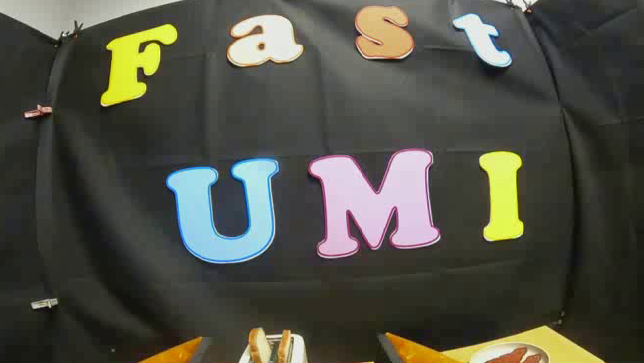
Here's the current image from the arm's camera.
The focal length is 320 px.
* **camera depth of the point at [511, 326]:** 82.5 centimeters
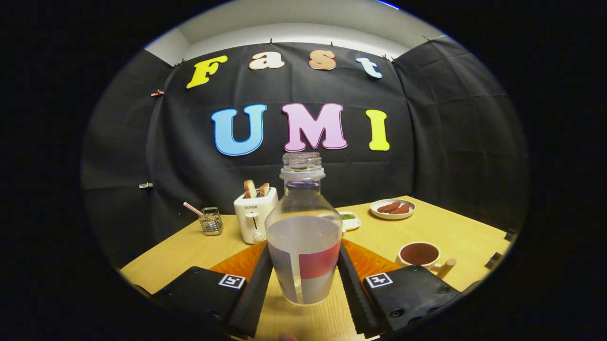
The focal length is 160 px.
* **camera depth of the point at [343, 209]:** 69.4 centimeters
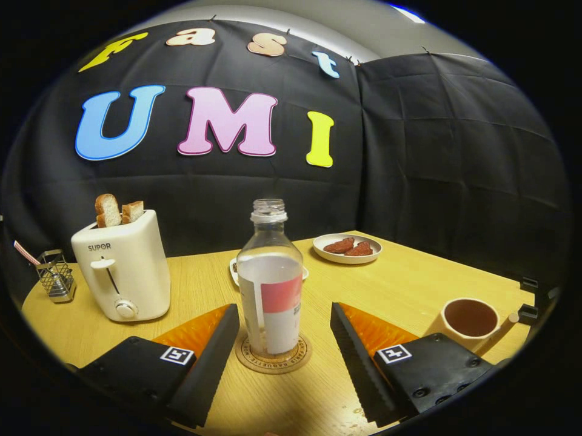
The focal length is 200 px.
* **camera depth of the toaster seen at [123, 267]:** 17.0 centimeters
